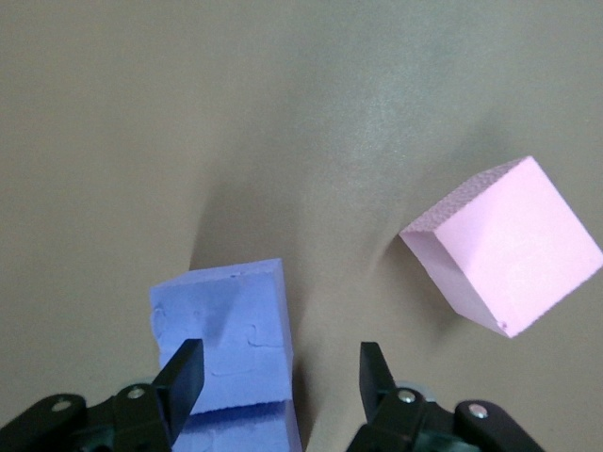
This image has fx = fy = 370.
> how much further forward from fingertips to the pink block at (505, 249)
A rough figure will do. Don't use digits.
one centimetre
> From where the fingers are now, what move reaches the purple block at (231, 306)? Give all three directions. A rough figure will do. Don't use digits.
left by two centimetres, up by three centimetres and forward by one centimetre
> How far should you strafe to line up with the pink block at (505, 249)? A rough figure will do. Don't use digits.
right by ten centimetres
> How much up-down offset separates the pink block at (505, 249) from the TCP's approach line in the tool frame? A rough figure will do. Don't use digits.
up by five centimetres
